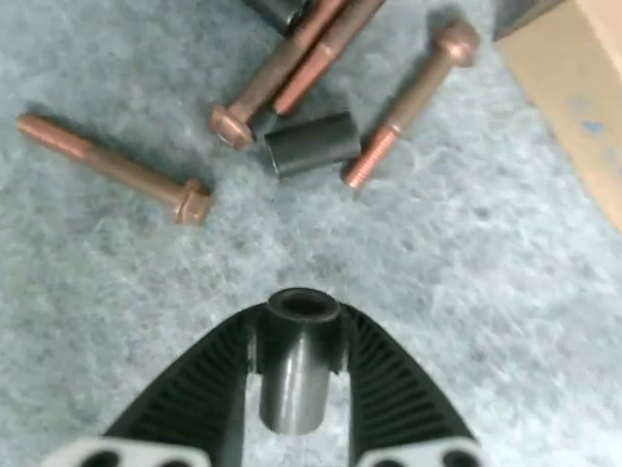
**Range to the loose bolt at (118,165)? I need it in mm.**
Approximately 162 mm.

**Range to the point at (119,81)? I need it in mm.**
Approximately 164 mm.

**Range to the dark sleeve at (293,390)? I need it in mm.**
Approximately 114 mm.

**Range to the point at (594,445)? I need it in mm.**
Approximately 212 mm.

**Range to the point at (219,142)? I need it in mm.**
Approximately 173 mm.

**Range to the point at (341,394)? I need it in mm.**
Approximately 193 mm.

